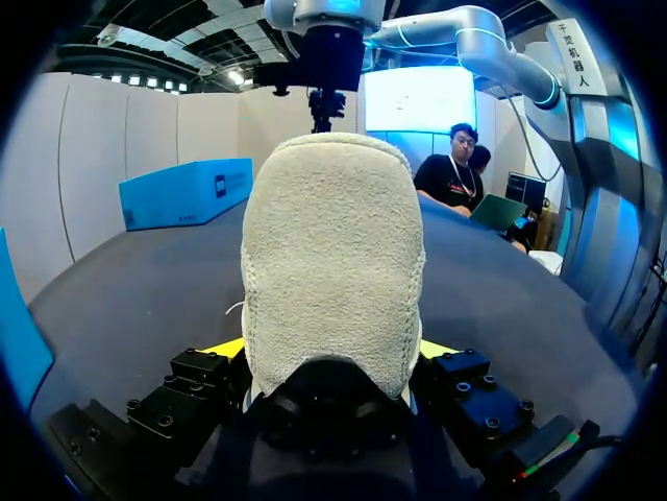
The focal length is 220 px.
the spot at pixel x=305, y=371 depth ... 62 mm
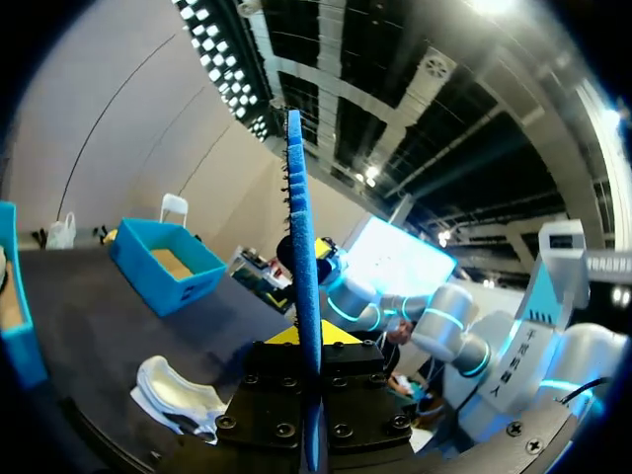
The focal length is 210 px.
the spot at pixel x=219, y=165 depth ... 2343 mm
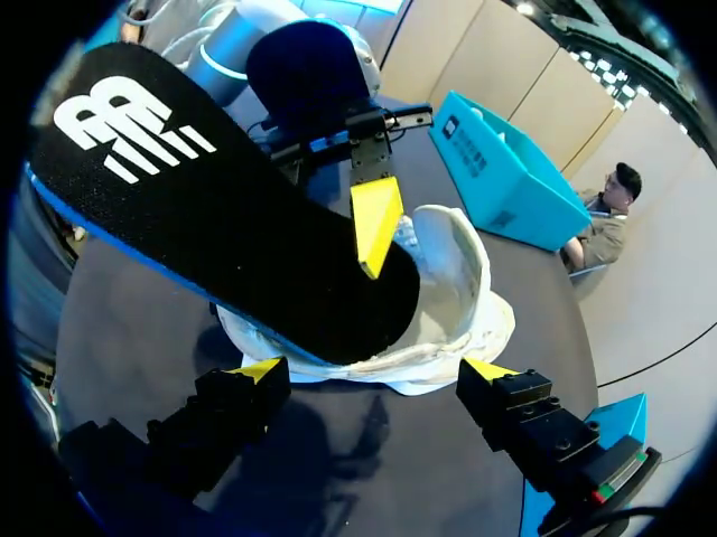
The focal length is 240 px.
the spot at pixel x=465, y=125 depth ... 394 mm
